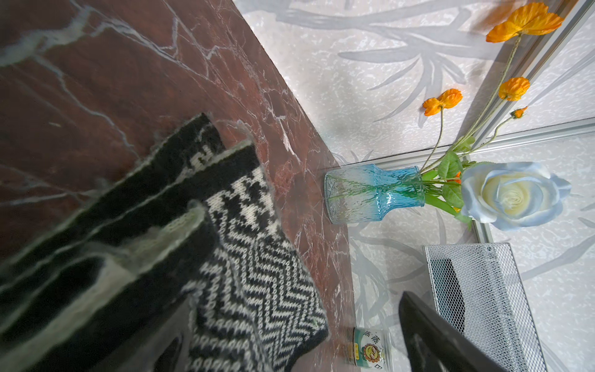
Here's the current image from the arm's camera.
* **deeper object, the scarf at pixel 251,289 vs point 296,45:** Point 296,45
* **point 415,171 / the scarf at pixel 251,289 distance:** 40.7 centimeters
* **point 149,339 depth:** 6.8 centimeters
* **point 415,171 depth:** 43.3 centimeters
